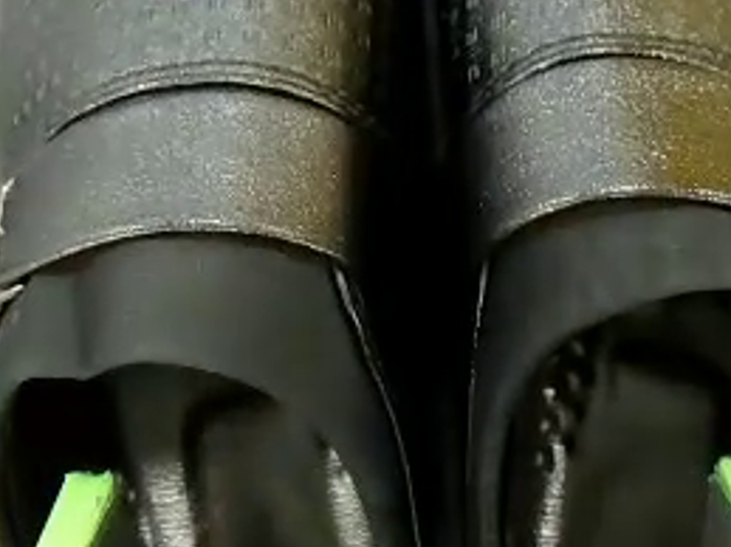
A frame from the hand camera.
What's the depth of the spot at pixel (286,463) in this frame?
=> 13.0 cm.
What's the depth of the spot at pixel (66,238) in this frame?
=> 12.7 cm.
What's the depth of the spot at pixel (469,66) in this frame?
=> 14.3 cm.
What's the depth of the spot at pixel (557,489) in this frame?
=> 12.7 cm.
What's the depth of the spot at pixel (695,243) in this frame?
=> 11.4 cm.
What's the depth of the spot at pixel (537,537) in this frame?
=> 12.8 cm.
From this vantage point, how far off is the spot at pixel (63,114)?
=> 14.6 cm.
